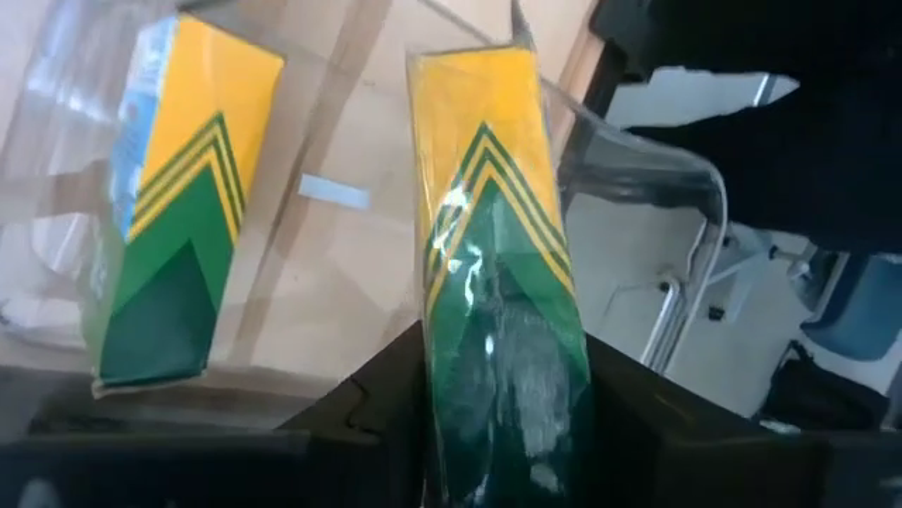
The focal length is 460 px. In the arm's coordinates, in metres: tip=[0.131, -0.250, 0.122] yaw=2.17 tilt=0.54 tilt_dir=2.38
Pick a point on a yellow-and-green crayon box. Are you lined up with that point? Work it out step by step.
Yellow-and-green crayon box: pixel (492, 311)
Where the gripper would land: (334, 240)
Gap right in the picture ~ -0.019 m, ignoring height (the point only appears right of the landing spot because of the viewpoint)
Gap up in the picture ~ 0.018 m, ignoring height (the point only appears below the landing spot because of the viewpoint)
Picture right, in the arm's axes = (cos(yaw), sin(yaw)) = (cos(2.17), sin(2.17)) = (-0.564, 0.826)
Picture up, in the arm's axes = (-sin(yaw), cos(yaw)) = (-0.826, -0.564)
Move = gap right * picture right + gap up * picture up = -0.019 * (-0.564, 0.826) + 0.018 * (-0.826, -0.564) = (-0.004, -0.026) m
New position = tip + move = (0.131, -0.250) + (-0.004, -0.026) = (0.127, -0.276) m
Length of the move = sqrt((-0.004)**2 + (-0.026)**2) = 0.026 m
Lined up (within 0.02 m)? 0.026 >= 0.02, so no
